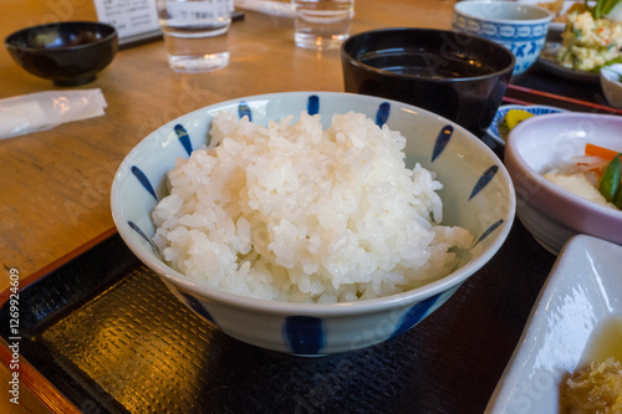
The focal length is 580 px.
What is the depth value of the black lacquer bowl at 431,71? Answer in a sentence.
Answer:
I'd say 34.7 cm.
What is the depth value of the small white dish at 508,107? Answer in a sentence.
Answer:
I'd say 35.1 cm.
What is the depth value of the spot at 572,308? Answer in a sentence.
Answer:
I'd say 23.0 cm.
